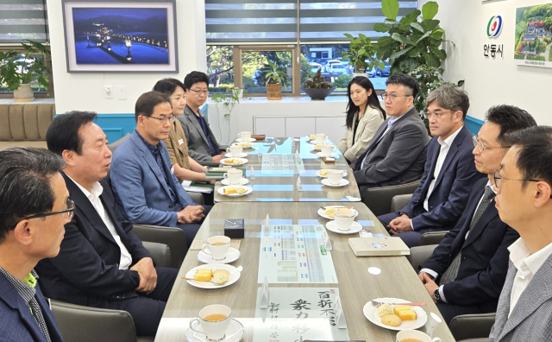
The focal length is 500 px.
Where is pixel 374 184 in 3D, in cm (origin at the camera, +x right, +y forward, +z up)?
(78, 392, -11)

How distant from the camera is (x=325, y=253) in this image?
7.05 feet

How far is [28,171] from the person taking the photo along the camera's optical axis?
1298 millimetres

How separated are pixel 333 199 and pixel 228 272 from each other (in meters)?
1.17

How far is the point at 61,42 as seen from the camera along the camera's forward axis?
5.23 metres

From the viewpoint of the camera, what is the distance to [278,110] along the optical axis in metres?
6.48

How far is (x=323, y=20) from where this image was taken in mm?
6875

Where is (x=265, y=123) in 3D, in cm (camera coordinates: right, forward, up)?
(-14, 653, 62)

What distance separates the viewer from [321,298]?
1.76 m

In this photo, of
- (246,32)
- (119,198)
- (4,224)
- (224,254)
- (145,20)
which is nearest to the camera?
(4,224)

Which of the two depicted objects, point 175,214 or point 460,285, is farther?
point 175,214

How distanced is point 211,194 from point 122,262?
5.19 ft

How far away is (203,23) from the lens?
6387 millimetres

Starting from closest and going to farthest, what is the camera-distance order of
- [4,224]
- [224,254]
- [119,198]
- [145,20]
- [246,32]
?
1. [4,224]
2. [224,254]
3. [119,198]
4. [145,20]
5. [246,32]

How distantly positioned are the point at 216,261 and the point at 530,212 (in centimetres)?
119

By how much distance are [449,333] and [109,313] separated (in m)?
1.21

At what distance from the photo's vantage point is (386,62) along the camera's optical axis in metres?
6.52

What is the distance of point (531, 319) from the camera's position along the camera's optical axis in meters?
1.35

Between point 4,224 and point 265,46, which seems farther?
point 265,46

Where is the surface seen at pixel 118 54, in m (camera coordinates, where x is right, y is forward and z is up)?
(-1.67, 5.27, 1.23)

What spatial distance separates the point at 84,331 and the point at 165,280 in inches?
24.6

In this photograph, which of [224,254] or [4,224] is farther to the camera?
[224,254]

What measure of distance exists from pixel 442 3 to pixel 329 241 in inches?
198
